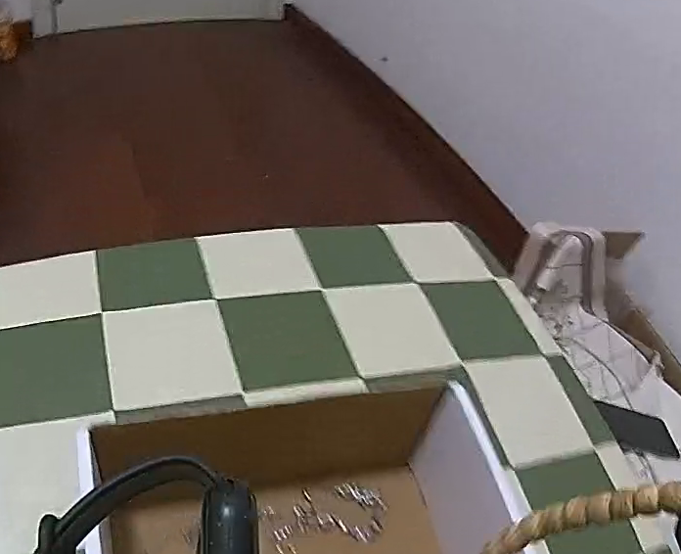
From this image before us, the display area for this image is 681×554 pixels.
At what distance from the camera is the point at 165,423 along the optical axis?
24.2 centimetres

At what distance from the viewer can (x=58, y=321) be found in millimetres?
358

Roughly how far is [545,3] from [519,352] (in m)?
0.960

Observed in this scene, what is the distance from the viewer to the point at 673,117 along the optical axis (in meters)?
0.876

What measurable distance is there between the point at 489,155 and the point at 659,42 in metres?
0.552

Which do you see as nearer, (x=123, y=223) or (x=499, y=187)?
(x=123, y=223)

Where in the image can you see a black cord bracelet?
(224, 534)

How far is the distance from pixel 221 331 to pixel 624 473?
292 millimetres

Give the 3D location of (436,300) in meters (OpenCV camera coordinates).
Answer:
(0.072, 0.015, 0.448)

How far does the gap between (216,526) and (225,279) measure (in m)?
0.318

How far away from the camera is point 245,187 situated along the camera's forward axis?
1.313 metres

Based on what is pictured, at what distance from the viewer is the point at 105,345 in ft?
1.153

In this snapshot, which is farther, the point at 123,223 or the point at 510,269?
the point at 510,269

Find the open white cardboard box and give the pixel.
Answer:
[482,467]

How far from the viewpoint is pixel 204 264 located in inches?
16.65

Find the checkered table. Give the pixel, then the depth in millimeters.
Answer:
(40, 368), 328 millimeters

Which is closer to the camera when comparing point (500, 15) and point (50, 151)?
point (500, 15)

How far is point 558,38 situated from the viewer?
108.8 centimetres

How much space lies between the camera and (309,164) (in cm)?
144.1

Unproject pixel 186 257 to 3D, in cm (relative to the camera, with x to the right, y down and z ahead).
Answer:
(-10.9, -1.6, 42.5)

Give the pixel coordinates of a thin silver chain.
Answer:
[316,517]
